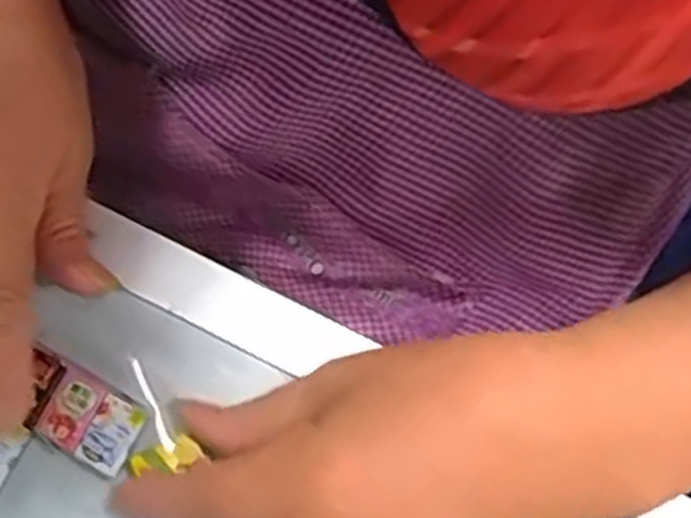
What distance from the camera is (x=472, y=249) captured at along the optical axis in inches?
13.60

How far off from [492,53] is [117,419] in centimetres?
16.7

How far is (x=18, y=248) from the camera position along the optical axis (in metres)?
0.260

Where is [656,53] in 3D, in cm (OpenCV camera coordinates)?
(7.3, -5.0, 22.5)

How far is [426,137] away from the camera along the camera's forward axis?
0.325 meters

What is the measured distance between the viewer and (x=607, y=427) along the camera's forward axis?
0.263 m

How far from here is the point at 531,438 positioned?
0.827 ft

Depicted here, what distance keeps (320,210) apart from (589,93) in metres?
0.130

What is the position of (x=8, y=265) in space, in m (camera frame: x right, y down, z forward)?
(-0.108, 0.002, 0.258)

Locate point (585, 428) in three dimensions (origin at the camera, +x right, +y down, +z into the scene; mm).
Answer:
(64, 47, 260)

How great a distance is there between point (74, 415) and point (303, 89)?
14.5 centimetres

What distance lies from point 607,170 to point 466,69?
118mm

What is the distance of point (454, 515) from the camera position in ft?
0.813

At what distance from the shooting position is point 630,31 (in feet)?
0.712

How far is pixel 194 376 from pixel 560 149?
0.520 ft

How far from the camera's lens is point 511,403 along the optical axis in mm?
251

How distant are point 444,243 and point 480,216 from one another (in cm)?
1.7

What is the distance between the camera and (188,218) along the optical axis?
36.4cm
